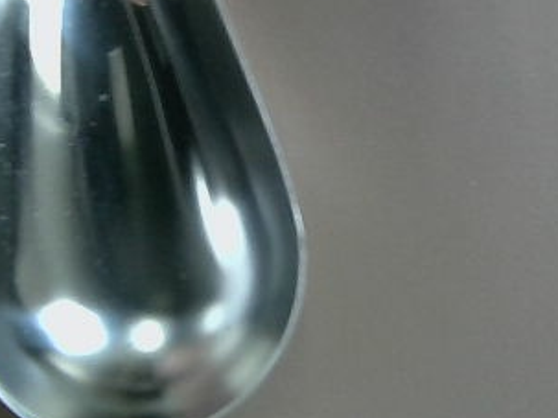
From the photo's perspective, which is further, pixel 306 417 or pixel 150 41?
pixel 306 417

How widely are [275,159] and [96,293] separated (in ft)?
0.213

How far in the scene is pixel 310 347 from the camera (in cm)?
28.0

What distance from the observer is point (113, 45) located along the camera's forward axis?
0.252 metres

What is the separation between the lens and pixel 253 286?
0.249 meters

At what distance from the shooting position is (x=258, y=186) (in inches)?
9.69

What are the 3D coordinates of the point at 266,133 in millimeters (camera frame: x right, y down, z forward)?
(-4, -22, 243)

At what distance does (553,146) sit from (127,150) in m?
0.135

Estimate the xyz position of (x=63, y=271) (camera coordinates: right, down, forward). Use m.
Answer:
(-0.062, 0.018, 0.247)

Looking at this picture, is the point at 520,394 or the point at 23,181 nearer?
the point at 23,181

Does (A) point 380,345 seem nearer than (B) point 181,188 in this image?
No

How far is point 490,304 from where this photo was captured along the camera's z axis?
279mm

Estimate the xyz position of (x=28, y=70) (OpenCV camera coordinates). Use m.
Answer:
(-0.073, -0.040, 0.247)

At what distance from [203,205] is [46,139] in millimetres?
50

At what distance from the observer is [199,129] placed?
24.9 cm

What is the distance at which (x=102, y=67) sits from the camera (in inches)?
9.90

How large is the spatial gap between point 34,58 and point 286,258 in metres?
0.094

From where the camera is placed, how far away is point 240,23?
0.268m

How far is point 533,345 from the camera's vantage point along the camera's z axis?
281mm

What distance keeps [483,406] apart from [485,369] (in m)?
0.012

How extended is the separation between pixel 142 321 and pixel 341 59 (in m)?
0.102
